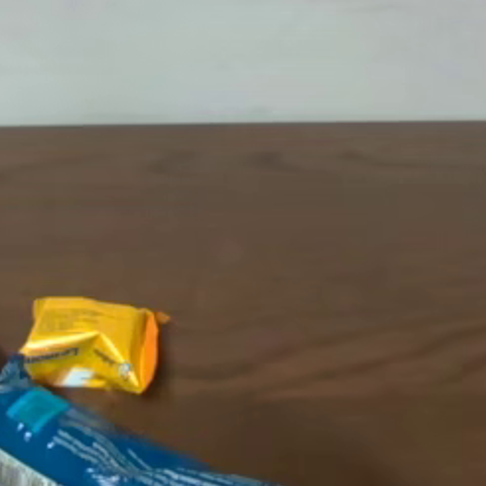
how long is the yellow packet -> 6.2 centimetres
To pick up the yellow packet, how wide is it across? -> 4.1 centimetres
